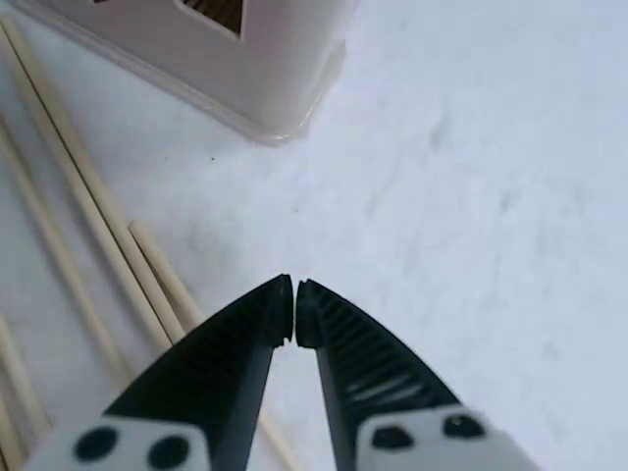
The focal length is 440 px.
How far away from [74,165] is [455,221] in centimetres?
16.8

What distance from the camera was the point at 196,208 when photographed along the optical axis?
0.612ft

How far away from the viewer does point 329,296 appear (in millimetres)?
124

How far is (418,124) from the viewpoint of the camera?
22.0 cm

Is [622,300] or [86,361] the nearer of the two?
[86,361]

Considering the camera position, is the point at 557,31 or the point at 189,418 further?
the point at 557,31

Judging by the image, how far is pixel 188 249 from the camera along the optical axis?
0.596 ft

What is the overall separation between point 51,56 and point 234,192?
9.6 cm

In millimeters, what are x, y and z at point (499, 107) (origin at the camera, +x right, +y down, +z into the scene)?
(100, -63, 233)

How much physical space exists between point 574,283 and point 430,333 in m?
0.08

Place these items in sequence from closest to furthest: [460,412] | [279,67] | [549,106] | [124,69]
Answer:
1. [460,412]
2. [279,67]
3. [124,69]
4. [549,106]

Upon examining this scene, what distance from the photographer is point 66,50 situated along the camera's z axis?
191mm

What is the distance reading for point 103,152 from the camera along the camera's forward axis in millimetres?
184

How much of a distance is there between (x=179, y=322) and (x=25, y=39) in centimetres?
13.7

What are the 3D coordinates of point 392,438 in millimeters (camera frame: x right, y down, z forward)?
(14, 35, 75)

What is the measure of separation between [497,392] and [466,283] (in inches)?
1.91

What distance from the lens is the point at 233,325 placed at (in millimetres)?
111

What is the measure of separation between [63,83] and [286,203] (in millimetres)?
105

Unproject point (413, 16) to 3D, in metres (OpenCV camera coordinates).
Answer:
(0.055, -0.112, 0.236)

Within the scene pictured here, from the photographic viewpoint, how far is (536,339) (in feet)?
0.67

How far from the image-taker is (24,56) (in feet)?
0.61

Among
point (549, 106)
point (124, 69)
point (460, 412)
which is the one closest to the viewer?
point (460, 412)

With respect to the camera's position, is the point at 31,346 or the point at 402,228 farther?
the point at 402,228
